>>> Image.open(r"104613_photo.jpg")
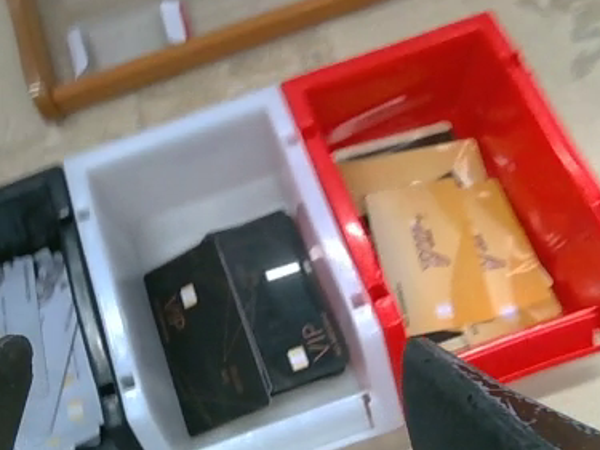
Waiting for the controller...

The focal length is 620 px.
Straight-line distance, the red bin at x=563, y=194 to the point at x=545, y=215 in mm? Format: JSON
{"value_mm": 25}
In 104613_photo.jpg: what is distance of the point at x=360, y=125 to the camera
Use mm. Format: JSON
{"value_mm": 377}
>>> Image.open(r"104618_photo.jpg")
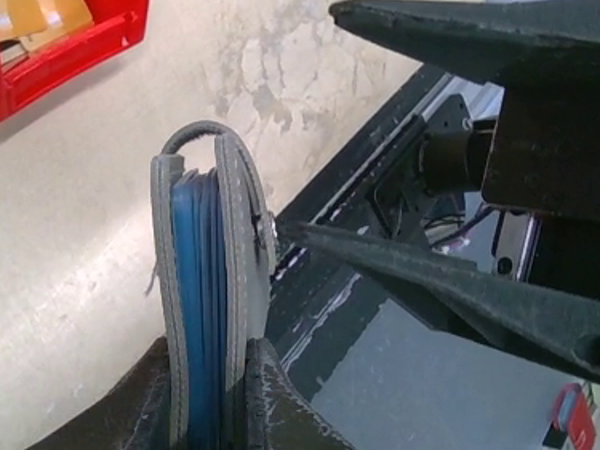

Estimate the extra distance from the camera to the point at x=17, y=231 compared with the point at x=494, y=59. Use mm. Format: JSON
{"value_mm": 202}
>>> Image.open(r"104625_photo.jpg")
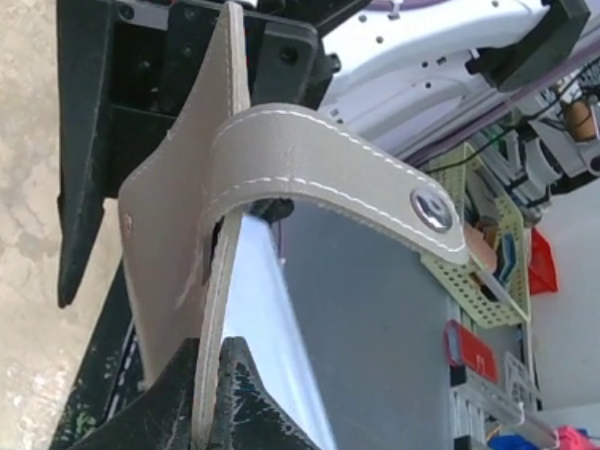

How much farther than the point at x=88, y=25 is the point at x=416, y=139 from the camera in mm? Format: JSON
{"value_mm": 726}
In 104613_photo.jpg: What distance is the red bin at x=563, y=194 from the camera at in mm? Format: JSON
{"value_mm": 317}
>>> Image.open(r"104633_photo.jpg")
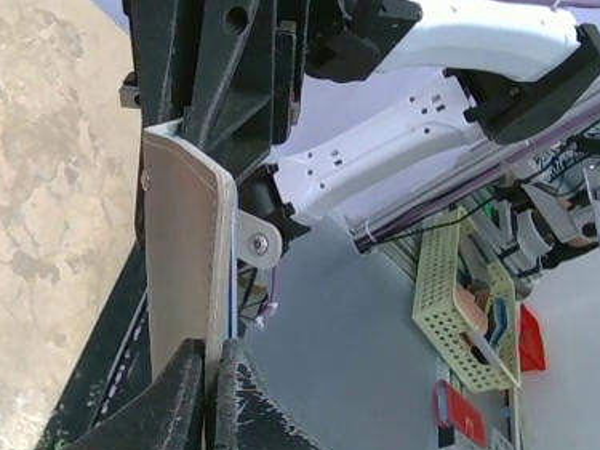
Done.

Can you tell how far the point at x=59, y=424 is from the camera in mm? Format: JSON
{"value_mm": 497}
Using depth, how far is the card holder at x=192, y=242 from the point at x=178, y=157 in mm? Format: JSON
{"value_mm": 25}
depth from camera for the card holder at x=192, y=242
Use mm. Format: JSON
{"value_mm": 154}
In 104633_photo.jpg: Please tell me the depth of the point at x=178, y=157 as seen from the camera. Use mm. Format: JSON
{"value_mm": 164}
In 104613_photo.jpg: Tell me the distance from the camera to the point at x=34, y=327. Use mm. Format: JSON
{"value_mm": 347}
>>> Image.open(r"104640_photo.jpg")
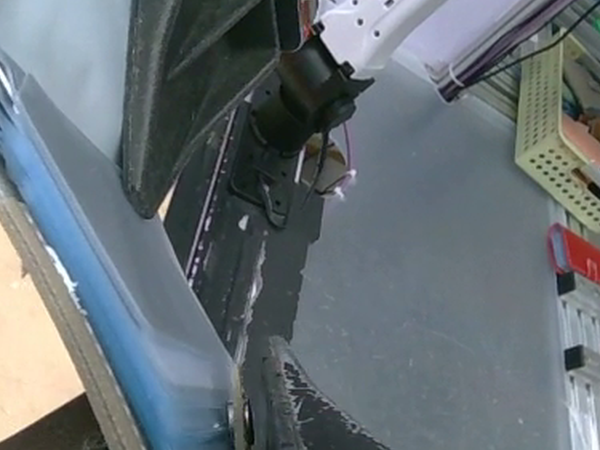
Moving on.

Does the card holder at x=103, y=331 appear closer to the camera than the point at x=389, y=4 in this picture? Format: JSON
{"value": true}
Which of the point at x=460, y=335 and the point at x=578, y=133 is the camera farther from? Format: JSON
{"value": "point at x=578, y=133"}
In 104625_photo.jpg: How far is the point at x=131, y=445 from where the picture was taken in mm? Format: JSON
{"value_mm": 80}
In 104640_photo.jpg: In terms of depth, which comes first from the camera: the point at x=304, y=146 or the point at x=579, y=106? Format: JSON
{"value": "point at x=304, y=146"}
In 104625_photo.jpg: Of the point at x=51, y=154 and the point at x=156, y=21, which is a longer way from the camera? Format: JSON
{"value": "point at x=51, y=154"}
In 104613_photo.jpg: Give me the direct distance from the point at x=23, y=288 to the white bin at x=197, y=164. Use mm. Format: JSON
{"value_mm": 128}
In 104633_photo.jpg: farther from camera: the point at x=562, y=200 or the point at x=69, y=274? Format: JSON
{"value": "point at x=562, y=200"}
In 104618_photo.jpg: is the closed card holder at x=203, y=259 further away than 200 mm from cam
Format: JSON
{"value": false}
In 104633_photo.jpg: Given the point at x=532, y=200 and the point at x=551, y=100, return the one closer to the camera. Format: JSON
{"value": "point at x=551, y=100"}
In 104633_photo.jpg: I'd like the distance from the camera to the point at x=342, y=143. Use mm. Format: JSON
{"value_mm": 606}
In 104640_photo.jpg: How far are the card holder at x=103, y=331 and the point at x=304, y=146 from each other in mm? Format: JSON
{"value_mm": 629}
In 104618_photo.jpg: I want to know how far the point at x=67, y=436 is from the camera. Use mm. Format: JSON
{"value_mm": 83}
